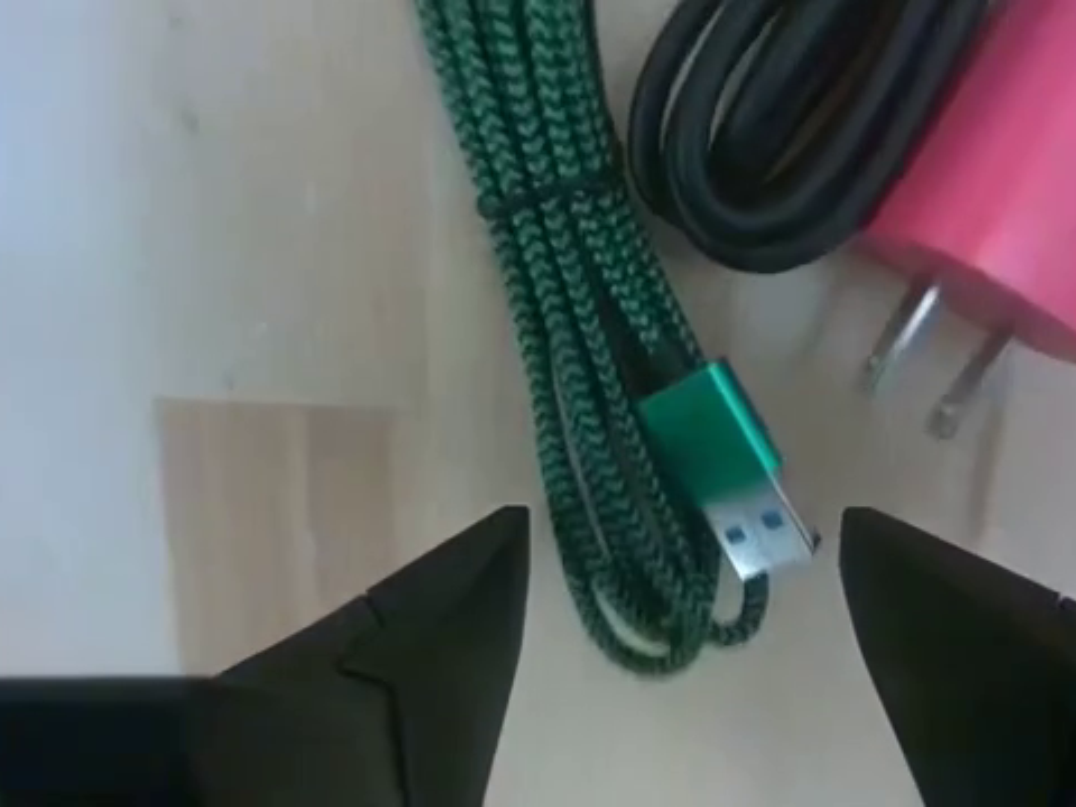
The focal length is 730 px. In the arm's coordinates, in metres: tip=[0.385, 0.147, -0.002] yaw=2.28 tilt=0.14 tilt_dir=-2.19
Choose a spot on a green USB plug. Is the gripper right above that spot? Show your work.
Green USB plug: pixel (727, 467)
Spot straight below the gripper: (690, 531)
Gap right in the image ≈ 0.005 m
Gap up in the image ≈ 0.013 m
Image right, in the arm's axes = (cos(yaw), sin(yaw)) = (cos(2.28), sin(2.28)) = (-0.651, 0.759)
Image up, in the arm's axes = (-sin(yaw), cos(yaw)) = (-0.759, -0.651)
Move = gap right × image right + gap up × image up = 0.005 × (-0.651, 0.759) + 0.013 × (-0.759, -0.651) = (-0.013, -0.005) m
Goal = tip + move = (0.385, 0.147) + (-0.013, -0.005) = (0.372, 0.142) m
Length of the move = √((-0.013)² + (-0.005)²) = 0.014 m
Lined up (within 0.02 m)? 0.014 < 0.02, so yes
